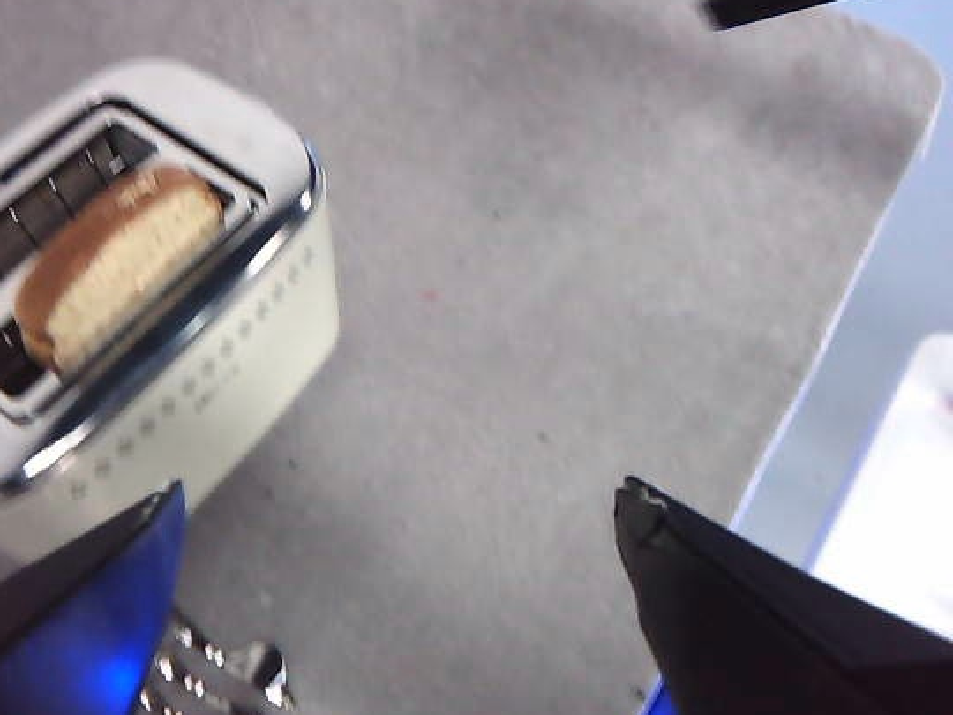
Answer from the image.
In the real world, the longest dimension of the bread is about 4.0 inches.
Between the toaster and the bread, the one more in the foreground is the bread.
